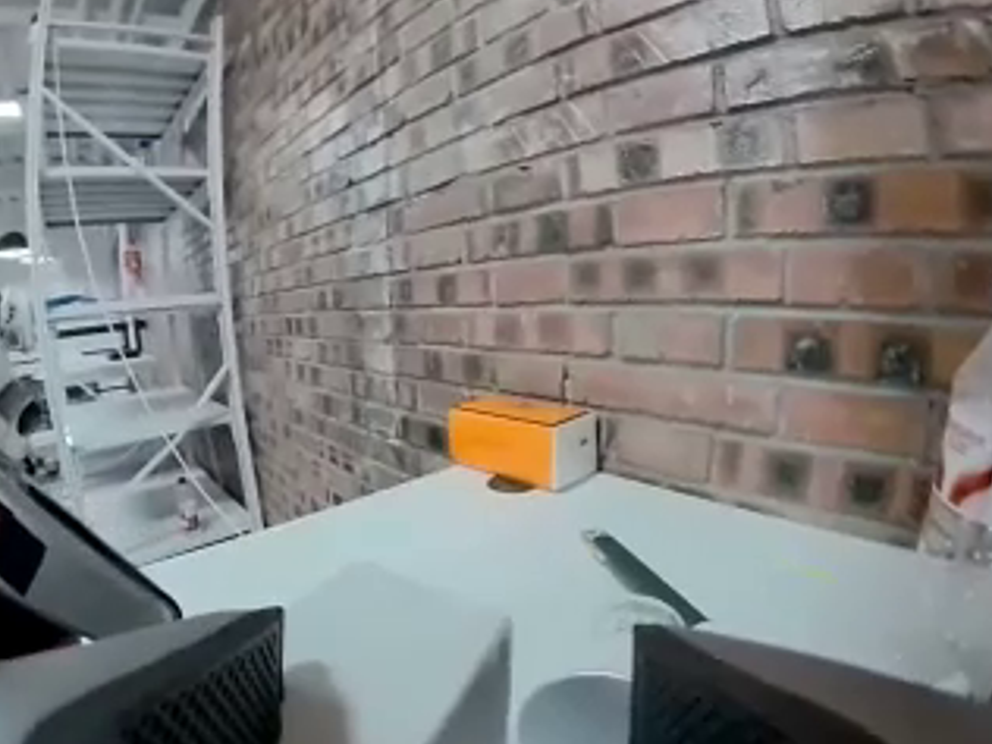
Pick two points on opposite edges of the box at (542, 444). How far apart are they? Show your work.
Actual size ≈ 17.1 cm
Opposite edges: (451, 436), (595, 449)
Size in the image = √((595 − 451)² + (449 − 436)²) = 145 px
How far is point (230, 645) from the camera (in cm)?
7.4
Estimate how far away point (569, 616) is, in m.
0.297
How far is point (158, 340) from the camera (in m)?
2.522
